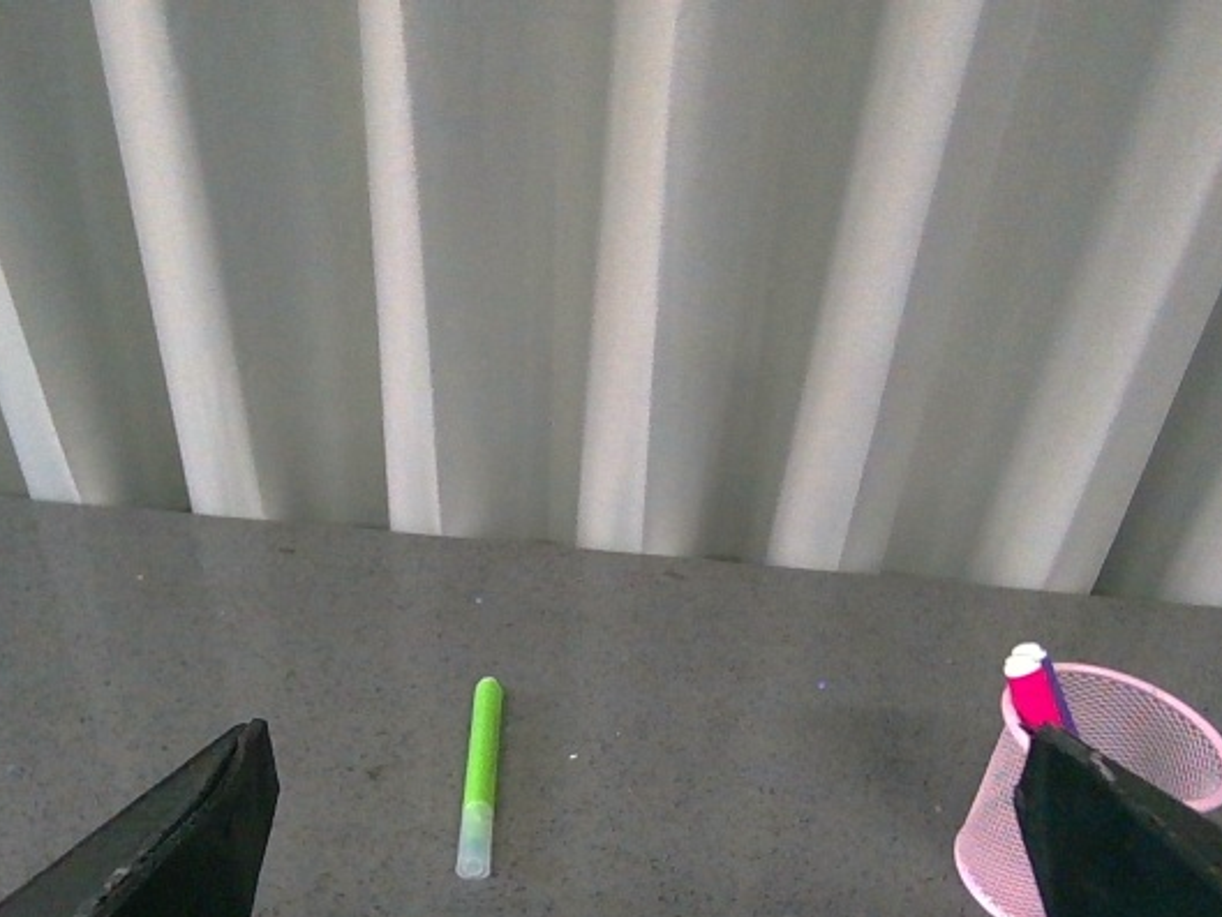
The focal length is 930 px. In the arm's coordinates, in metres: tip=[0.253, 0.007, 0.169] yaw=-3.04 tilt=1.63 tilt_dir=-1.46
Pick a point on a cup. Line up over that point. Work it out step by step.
Cup: at (1144, 749)
Where the gripper would land: below the picture
Error right in the picture ≈ 0.264 m
Error up in the picture ≈ 0.253 m
Picture right, in the arm's axes = (cos(yaw), sin(yaw)) = (cos(-3.04), sin(-3.04)) = (-0.995, -0.101)
Picture up, in the arm's axes = (-sin(yaw), cos(yaw)) = (0.101, -0.995)
Move = error right · picture right + error up · picture up = 0.264 · (-0.995, -0.101) + 0.253 · (0.101, -0.995) = (-0.237, -0.278) m
Target = tip + move = (0.253, 0.007) + (-0.237, -0.278) = (0.016, -0.271) m
Length of the move = √((-0.237)² + (-0.278)²) = 0.365 m
Lined up to begin with (within 0.02 m)? 0.365 ≥ 0.02, so no
